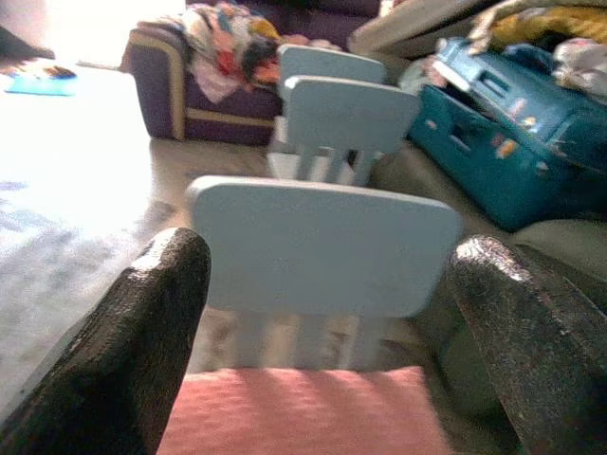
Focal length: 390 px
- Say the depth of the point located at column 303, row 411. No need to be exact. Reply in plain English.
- Judging by eye, the point located at column 303, row 411 is 524 mm from the camera.
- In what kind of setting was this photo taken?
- The photo was taken indoors, in what appears to be a cluttered living area.
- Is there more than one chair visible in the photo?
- Yes, there is.
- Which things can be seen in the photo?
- The photo shows pale plastic chairs, a pinkish-red cloth, a dark purple couch, a teal suitcase, piles of fabric and two dark gripper fingers.
